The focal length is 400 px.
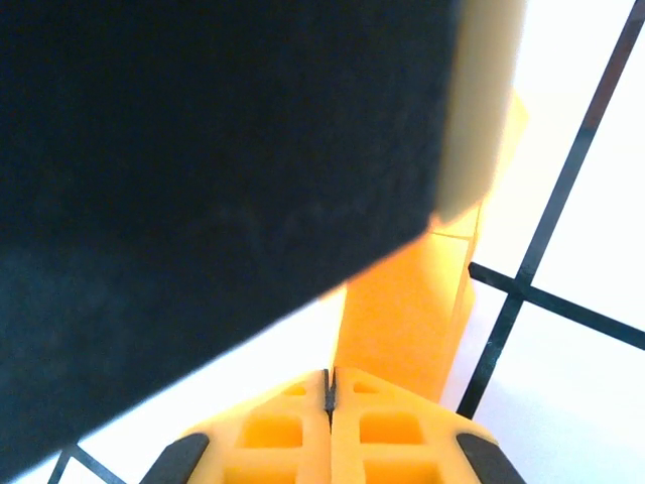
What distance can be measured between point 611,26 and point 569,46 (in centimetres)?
1.0

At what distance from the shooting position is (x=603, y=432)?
0.295 ft

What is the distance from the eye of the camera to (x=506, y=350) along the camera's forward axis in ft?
0.32

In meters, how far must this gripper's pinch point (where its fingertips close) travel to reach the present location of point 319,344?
0.02

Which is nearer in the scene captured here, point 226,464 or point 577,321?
point 226,464

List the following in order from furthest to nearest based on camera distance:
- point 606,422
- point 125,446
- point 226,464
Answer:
point 125,446 → point 606,422 → point 226,464

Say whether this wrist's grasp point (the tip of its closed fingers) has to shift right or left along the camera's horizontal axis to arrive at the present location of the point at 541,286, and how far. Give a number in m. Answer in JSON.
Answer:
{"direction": "right", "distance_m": 0.052}

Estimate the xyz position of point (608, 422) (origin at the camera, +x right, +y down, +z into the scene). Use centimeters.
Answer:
(6.5, 4.0, 9.0)

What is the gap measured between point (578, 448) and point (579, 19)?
107mm

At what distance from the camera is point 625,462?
8.8 cm

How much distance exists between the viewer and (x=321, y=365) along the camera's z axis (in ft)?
0.36

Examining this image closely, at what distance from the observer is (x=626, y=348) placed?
9.1 cm

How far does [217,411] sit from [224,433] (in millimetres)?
55

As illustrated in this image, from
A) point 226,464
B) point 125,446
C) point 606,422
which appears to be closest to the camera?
point 226,464

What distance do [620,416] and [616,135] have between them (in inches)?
2.63

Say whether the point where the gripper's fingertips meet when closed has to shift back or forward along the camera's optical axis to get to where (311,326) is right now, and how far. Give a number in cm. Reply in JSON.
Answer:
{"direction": "forward", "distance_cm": 1.8}

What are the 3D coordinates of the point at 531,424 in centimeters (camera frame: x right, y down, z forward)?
(5.0, 4.2, 9.4)

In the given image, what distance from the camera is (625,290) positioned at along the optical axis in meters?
0.09

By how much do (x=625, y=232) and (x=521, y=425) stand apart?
5.2 centimetres

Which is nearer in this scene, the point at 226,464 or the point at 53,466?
the point at 226,464

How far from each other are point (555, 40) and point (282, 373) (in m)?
0.12

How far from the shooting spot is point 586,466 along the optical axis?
90 mm

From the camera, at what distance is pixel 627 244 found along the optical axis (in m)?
0.09

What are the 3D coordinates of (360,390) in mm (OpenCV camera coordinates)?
(8, 29, 80)

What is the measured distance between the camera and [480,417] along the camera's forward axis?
97mm

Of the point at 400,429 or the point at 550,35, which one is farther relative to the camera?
the point at 550,35

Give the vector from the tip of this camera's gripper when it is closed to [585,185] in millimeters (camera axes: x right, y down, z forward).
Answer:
(63, -50, 5)
